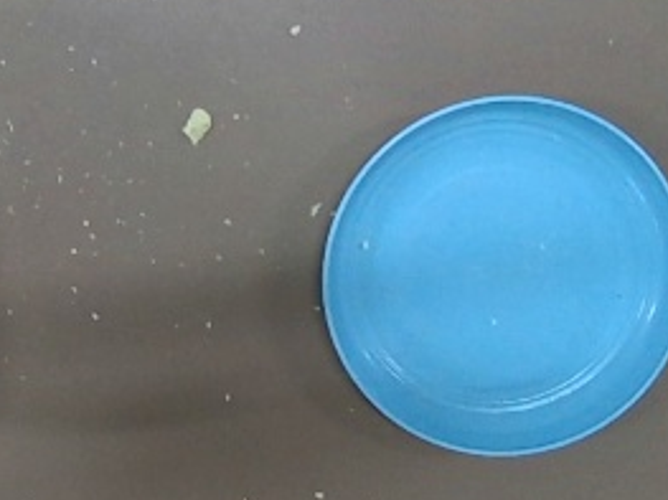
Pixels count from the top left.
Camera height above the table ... 0.551 m
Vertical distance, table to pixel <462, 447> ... 0.019 m
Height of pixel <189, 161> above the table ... 0.000 m
